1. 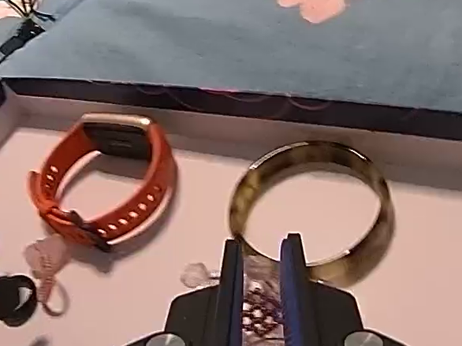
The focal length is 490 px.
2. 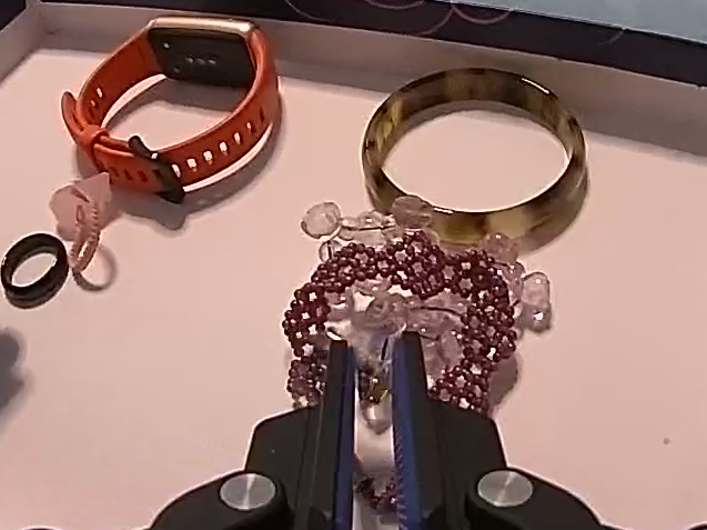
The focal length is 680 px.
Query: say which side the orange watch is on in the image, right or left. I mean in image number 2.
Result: left
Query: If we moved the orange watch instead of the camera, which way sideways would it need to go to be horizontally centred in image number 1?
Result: right
